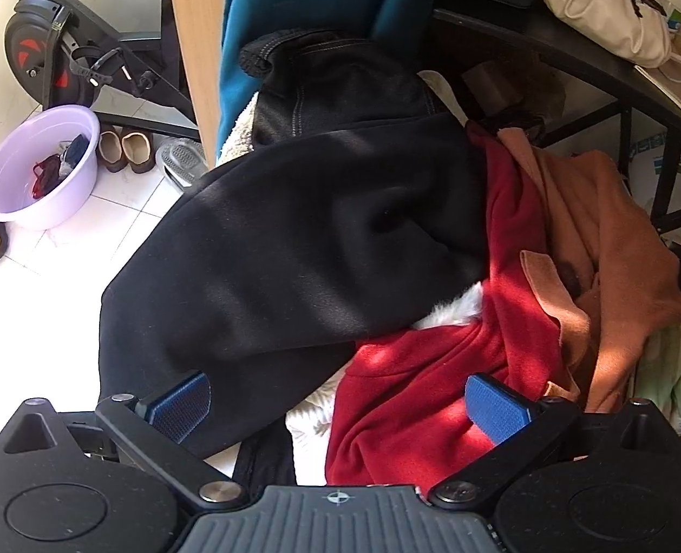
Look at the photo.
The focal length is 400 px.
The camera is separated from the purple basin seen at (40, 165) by 40 inches.
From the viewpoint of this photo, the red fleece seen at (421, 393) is 11 inches away.
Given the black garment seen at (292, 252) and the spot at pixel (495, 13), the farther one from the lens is the spot at pixel (495, 13).
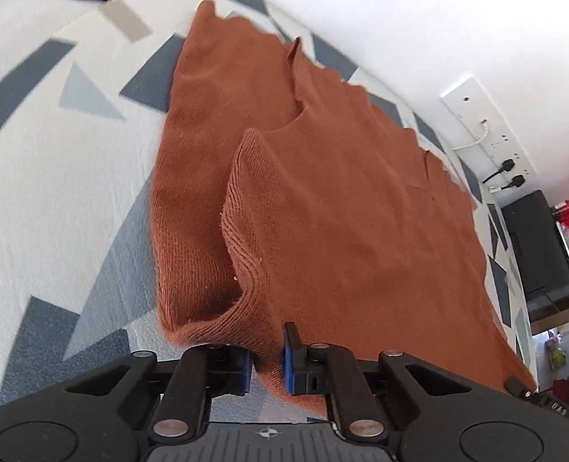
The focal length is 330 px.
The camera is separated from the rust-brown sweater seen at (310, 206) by 10 inches.
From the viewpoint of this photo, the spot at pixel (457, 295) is 15 inches away.
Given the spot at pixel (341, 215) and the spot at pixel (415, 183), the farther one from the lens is the spot at pixel (415, 183).
